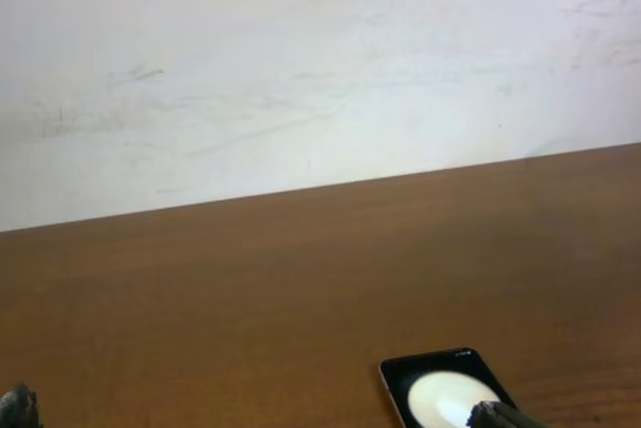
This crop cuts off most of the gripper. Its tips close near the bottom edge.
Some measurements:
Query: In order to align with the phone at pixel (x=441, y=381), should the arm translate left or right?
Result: Right.
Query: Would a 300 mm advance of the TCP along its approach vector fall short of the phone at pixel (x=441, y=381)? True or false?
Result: False.
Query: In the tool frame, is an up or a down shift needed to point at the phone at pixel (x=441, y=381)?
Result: Down.
